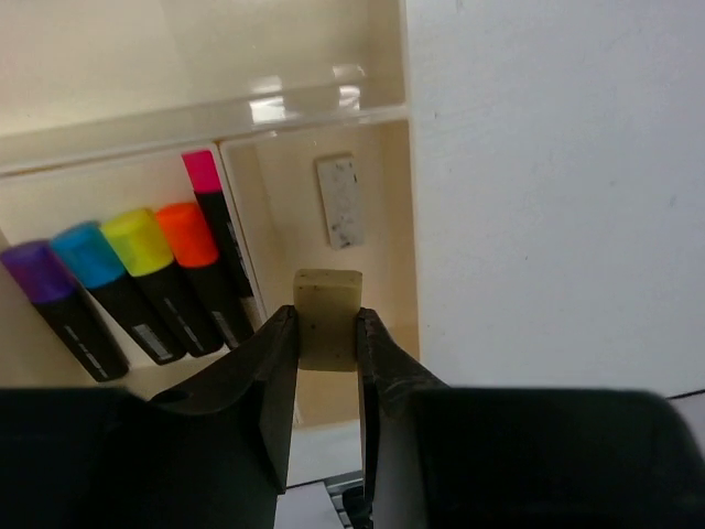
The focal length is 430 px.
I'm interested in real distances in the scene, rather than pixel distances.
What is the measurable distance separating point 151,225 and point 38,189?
2.45 inches

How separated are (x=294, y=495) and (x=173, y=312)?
0.802ft

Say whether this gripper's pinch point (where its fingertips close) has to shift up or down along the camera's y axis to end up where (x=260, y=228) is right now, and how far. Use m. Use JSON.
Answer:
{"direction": "up", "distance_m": 0.038}

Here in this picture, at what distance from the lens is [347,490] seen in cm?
40.5

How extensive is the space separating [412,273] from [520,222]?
107 mm

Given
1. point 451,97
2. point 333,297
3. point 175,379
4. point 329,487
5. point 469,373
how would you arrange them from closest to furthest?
point 333,297 < point 451,97 < point 175,379 < point 469,373 < point 329,487

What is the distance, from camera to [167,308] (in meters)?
0.26

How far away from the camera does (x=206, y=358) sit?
0.29 metres

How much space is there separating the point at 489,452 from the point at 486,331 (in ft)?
1.00

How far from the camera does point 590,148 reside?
253 millimetres

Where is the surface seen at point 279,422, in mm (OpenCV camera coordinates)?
(-16, 38, 107)

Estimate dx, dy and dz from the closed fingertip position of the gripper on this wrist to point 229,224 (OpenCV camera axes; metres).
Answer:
(-0.057, -0.041, 0.086)

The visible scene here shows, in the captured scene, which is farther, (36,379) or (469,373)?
(469,373)

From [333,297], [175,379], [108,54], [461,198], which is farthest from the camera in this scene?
[175,379]

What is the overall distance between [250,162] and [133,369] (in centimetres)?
17.8

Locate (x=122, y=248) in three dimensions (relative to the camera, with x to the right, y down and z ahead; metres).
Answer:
(-0.121, -0.011, 0.236)

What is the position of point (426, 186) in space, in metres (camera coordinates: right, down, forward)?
(0.049, -0.048, 0.255)

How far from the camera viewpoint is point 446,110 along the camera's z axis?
0.23 m

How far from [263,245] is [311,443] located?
0.685ft

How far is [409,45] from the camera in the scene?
21.6cm

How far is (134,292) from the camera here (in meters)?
0.25

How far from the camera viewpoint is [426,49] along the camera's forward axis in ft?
0.71

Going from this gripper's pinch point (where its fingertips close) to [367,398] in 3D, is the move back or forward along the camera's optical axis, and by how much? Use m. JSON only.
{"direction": "back", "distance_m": 0.067}

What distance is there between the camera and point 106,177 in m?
0.23

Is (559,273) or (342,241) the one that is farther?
(559,273)

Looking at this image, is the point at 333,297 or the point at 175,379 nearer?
the point at 333,297

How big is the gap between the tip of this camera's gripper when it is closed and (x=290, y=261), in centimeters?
12.3
